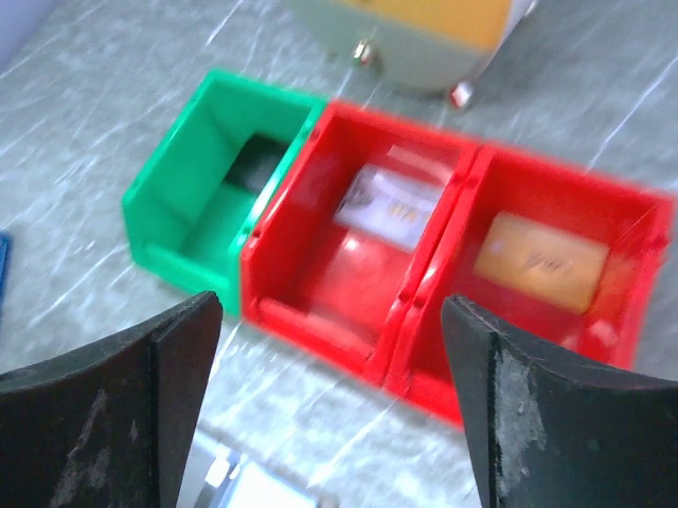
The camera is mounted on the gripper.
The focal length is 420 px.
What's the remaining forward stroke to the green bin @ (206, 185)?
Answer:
0.214 metres
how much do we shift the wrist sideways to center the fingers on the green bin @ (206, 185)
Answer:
left by 0.130 metres
